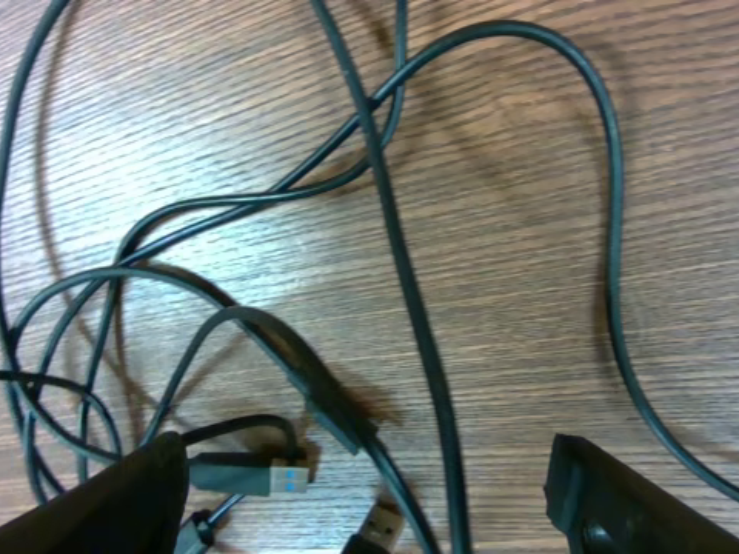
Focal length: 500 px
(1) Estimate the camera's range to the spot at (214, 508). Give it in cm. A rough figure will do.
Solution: It's 19 cm away.
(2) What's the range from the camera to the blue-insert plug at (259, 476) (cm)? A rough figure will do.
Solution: The depth is 17 cm.
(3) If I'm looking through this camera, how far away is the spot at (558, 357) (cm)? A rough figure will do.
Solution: Approximately 14 cm.
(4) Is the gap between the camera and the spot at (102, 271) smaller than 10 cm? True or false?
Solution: false
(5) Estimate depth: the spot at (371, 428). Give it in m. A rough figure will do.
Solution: The camera is 0.17 m from the spot at (371, 428).
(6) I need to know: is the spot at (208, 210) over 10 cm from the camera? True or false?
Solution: true
